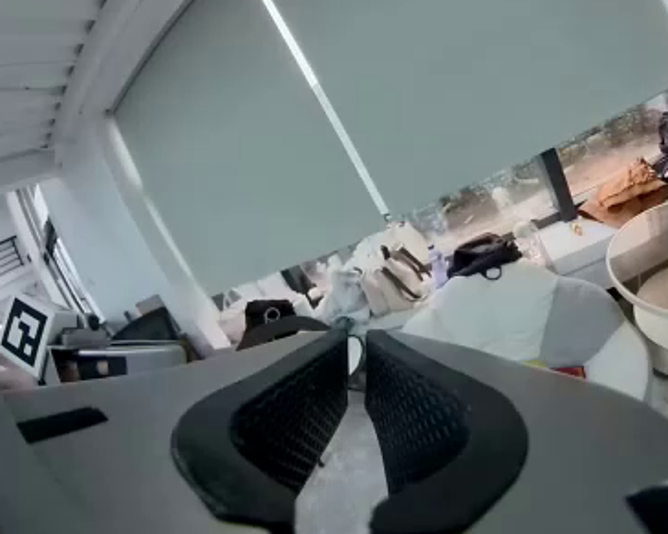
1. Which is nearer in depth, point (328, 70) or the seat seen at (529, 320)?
The seat seen at (529, 320) is nearer.
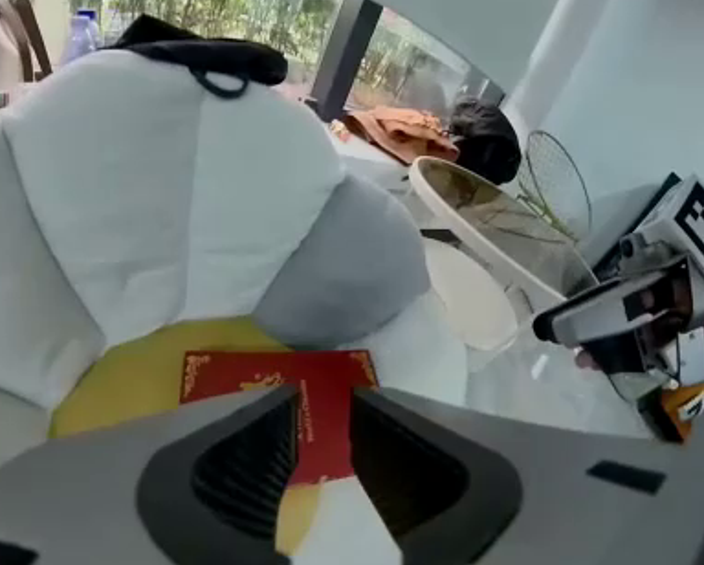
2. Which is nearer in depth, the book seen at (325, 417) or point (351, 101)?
The book seen at (325, 417) is nearer.
